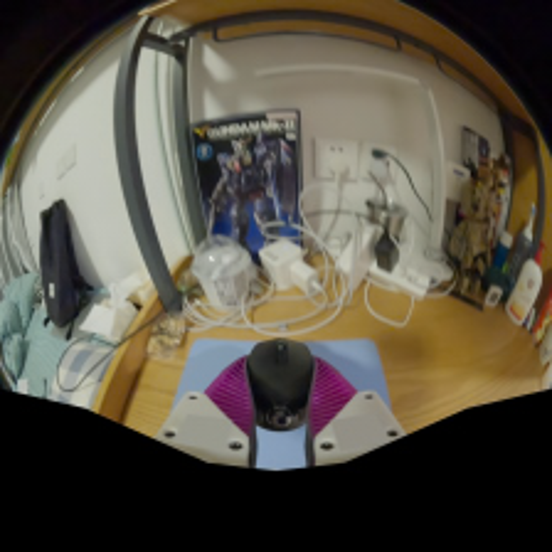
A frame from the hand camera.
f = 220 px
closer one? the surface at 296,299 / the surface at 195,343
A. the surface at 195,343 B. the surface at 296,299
A
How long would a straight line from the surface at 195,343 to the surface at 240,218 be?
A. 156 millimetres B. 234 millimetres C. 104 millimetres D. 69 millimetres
B
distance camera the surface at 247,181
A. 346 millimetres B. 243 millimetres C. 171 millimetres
A
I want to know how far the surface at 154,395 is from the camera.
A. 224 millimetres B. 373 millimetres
A
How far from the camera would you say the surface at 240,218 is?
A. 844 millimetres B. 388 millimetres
B
